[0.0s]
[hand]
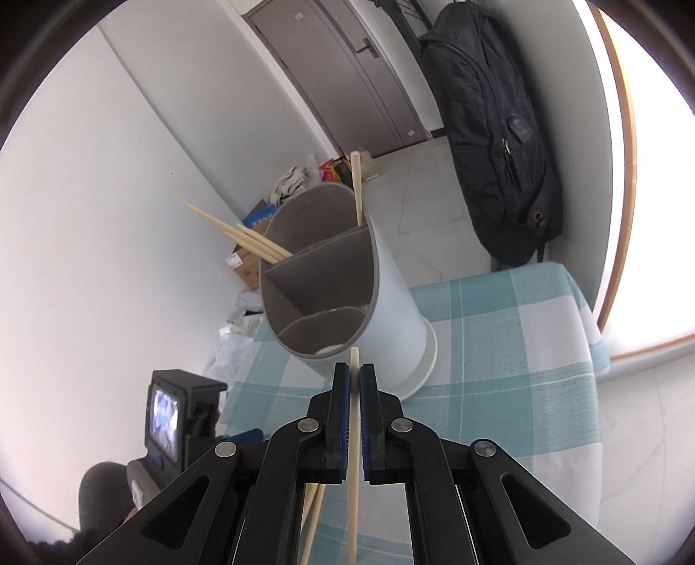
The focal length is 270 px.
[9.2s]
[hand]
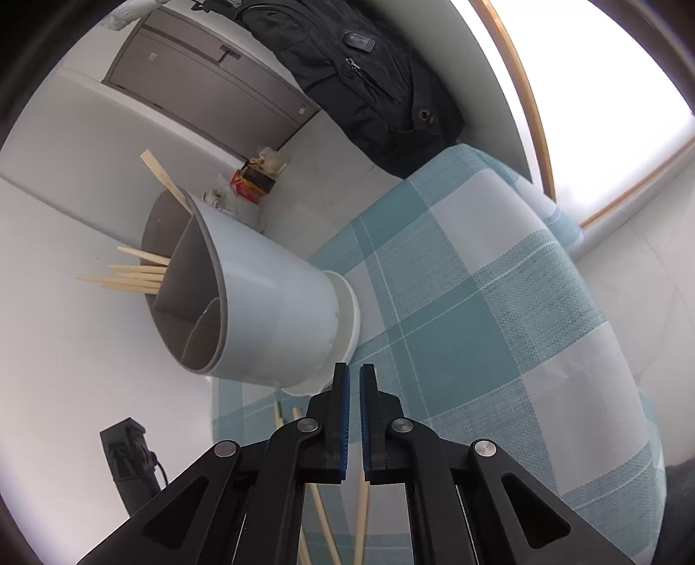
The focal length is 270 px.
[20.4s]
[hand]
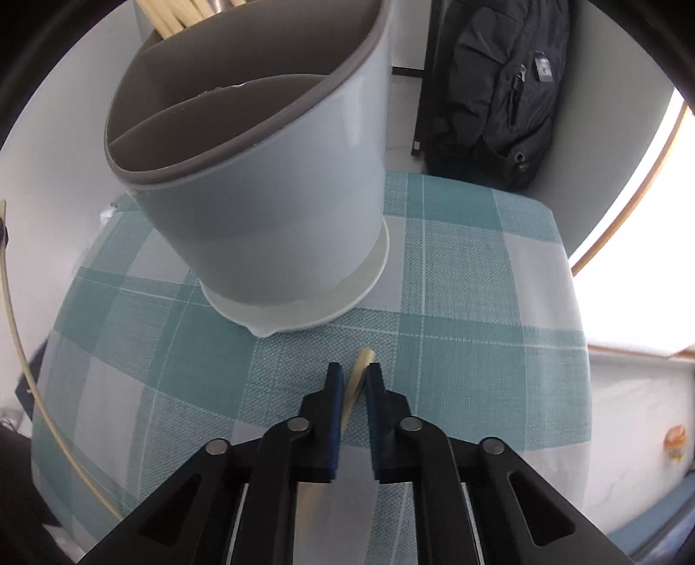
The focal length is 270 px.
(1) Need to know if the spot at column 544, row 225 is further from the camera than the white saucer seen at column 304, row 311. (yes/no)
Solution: yes
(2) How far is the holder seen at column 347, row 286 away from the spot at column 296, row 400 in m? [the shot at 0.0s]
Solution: 0.164 m
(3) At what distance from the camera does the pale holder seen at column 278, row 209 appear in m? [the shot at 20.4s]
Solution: 0.067 m
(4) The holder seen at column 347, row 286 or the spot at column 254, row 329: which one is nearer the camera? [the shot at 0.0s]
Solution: the holder seen at column 347, row 286
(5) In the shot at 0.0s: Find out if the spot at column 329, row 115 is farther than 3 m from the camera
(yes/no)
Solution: no
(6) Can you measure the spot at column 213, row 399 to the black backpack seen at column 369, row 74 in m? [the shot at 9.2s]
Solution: 0.490 m
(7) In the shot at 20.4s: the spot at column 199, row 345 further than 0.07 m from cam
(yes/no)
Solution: yes
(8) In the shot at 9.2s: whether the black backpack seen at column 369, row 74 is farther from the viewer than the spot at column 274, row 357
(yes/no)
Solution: yes
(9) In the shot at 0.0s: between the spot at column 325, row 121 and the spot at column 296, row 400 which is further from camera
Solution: the spot at column 325, row 121
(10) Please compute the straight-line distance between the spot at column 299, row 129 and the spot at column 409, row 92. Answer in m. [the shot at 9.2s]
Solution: 2.225 m
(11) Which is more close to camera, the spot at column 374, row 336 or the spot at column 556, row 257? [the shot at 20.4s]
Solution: the spot at column 374, row 336
